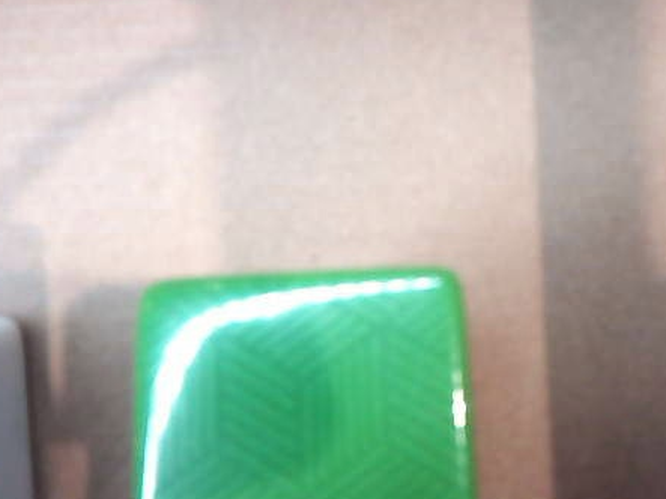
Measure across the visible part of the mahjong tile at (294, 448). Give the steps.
True size: about 3.0 cm
Edge pixels: (136, 448), (471, 448)
Size in the image = 471 - 136 = 335 px
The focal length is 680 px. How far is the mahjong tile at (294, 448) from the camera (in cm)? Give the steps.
Distance from the camera = focal length * true size / size in the image = 680 * 3.0 / 335 = 6.1 cm
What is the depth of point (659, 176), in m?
0.109
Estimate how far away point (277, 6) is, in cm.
10.3
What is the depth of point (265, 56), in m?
0.104
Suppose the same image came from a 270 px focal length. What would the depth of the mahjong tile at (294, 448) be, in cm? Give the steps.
Distance from the camera = focal length * true size / size in the image = 270 * 3.0 / 335 = 2.4 cm
